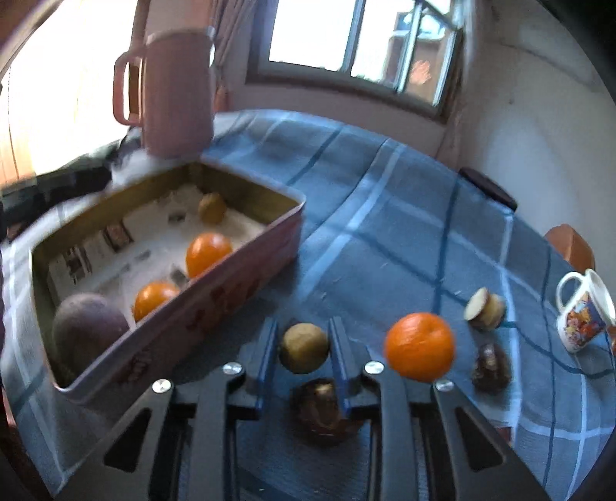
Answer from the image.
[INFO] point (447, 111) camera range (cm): 153
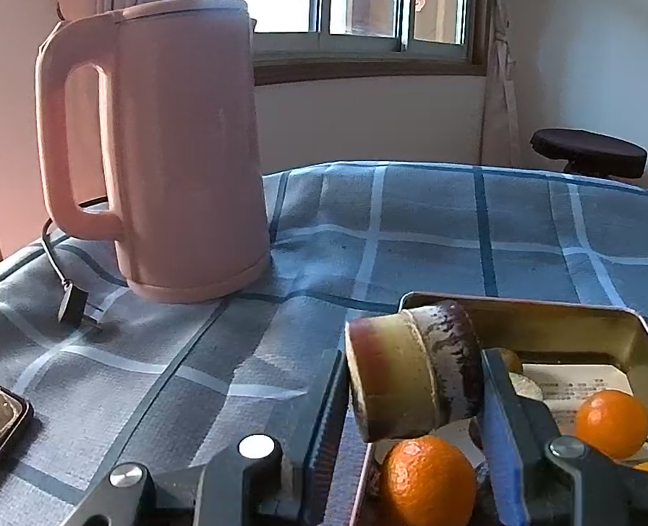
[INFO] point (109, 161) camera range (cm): 31
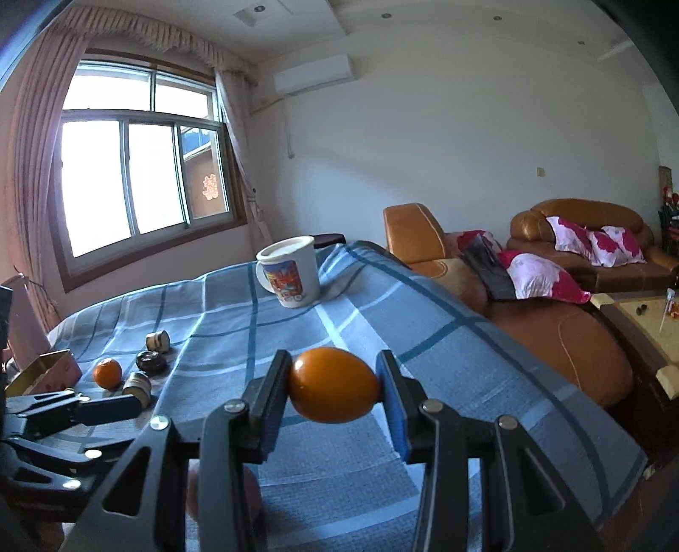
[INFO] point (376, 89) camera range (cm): 192
